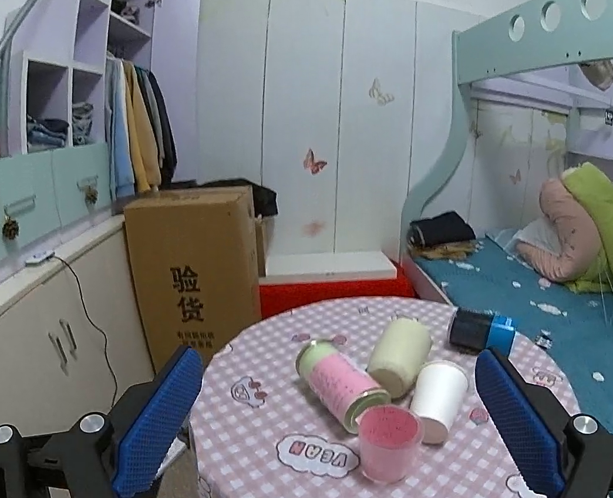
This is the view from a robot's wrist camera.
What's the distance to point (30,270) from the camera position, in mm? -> 730 millimetres
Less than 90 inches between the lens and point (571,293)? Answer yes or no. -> yes
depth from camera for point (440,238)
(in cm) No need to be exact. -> 171 centimetres
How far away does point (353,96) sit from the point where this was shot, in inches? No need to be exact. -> 69 inches
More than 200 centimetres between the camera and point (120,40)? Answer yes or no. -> no
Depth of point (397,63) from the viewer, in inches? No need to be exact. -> 67 inches
